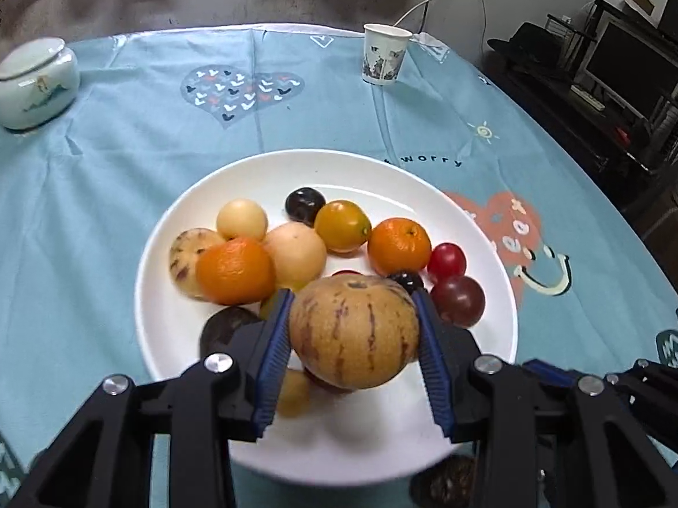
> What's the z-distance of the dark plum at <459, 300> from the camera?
About 0.218 metres from the camera.
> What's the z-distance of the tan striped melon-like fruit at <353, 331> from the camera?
About 0.092 metres from the camera.
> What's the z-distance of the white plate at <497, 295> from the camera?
About 0.242 metres from the camera.
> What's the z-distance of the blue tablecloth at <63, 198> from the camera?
About 0.246 metres from the camera.
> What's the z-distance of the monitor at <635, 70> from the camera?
About 1.011 metres from the camera.
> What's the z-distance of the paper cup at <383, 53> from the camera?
About 0.474 metres from the camera.
